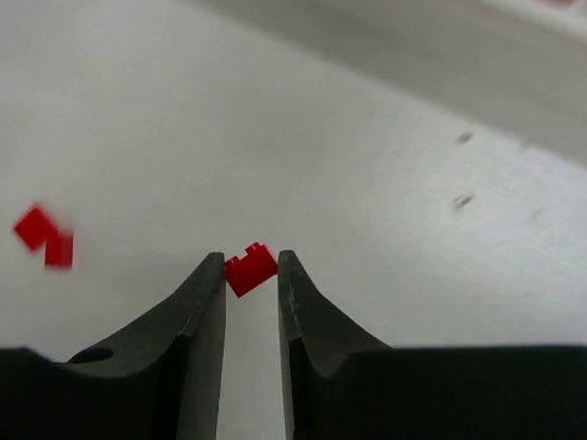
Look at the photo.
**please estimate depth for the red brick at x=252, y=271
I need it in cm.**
I'd say 15 cm.

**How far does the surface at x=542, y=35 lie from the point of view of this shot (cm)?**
Roughly 15 cm from the viewpoint.

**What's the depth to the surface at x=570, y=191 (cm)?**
Looks like 20 cm.

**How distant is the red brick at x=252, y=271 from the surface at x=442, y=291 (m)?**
Just about 0.09 m.

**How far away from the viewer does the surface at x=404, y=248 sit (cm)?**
Roughly 20 cm.

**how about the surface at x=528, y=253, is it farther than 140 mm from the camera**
Yes.

